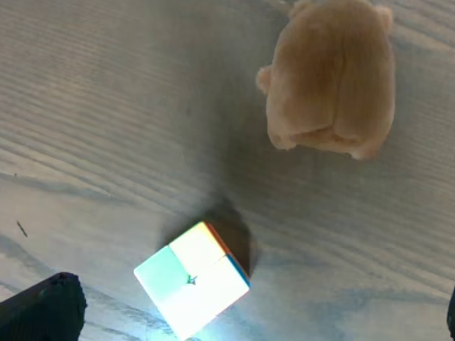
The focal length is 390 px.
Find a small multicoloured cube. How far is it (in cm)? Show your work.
Position in the image: (192, 277)
Edge pixels: (157, 306), (229, 253)
Size in pixels = √((229 − 157)² + (306 − 253)²) = 89 px
Actual size ≈ 5.1 cm
Distance = focal length × actual size ÷ size in pixels = 390 × 5.1 ÷ 89 = 22.3 cm
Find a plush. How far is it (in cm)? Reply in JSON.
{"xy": [325, 81], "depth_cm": 22.7}
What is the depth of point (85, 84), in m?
0.300
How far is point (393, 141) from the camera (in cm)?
29.9
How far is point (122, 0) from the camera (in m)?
0.315
